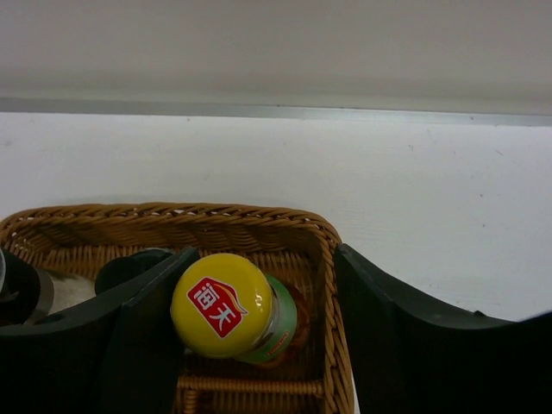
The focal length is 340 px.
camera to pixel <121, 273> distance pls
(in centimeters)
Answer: about 16.2 cm
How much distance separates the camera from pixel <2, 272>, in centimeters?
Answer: about 18.1 cm
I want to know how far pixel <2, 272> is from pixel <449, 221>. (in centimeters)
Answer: about 34.6 cm
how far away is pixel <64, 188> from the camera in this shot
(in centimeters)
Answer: about 36.2 cm
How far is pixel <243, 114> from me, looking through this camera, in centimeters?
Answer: about 39.5 cm
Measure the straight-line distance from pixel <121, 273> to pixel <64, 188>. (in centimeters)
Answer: about 25.9 cm
